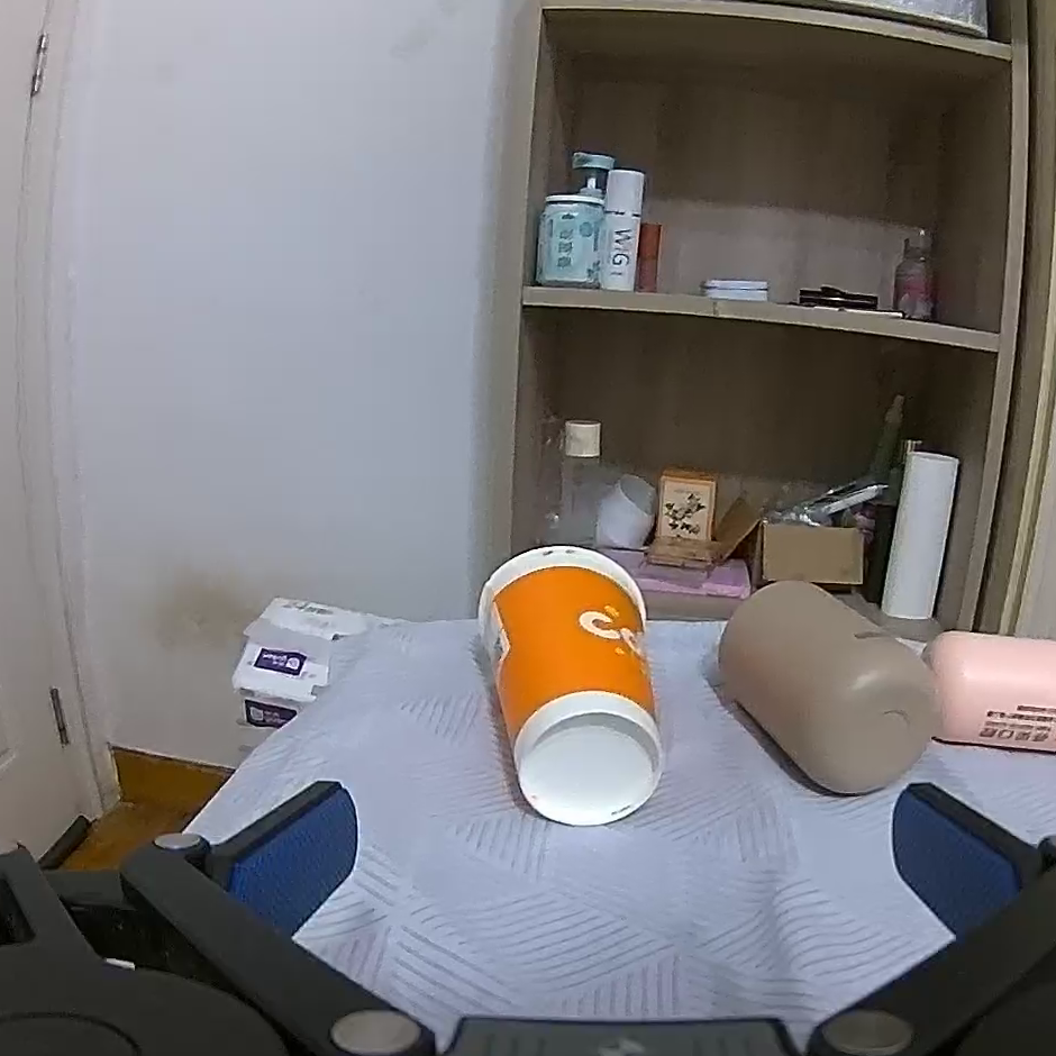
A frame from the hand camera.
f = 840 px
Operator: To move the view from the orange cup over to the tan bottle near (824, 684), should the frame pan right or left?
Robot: right
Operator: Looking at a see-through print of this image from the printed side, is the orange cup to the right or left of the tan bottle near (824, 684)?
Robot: left
